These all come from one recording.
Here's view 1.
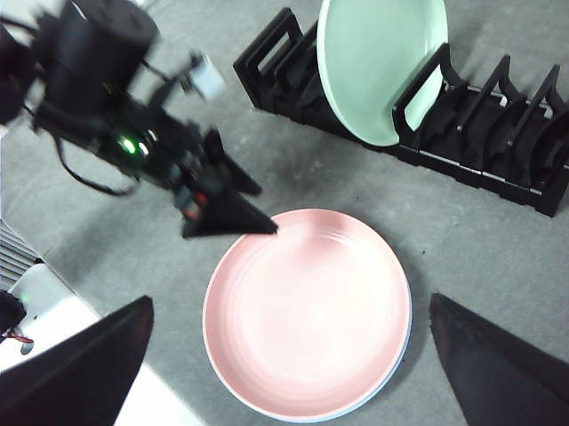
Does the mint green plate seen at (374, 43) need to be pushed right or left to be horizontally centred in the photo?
left
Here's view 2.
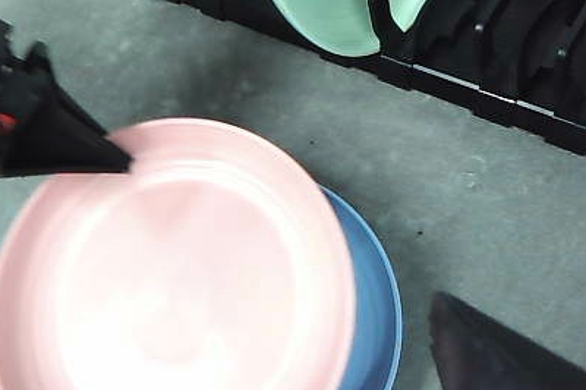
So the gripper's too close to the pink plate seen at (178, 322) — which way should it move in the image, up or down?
up
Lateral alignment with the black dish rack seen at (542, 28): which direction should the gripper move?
right
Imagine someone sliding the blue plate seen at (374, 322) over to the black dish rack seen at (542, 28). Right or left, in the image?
right
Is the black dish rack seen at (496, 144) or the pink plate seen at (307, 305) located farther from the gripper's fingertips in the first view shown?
the black dish rack
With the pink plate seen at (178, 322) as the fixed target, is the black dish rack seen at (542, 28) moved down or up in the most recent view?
down
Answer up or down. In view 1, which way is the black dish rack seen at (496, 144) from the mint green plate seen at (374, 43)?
down
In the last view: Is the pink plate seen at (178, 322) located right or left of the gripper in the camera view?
left
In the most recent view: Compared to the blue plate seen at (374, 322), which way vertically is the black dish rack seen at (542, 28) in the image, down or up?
up
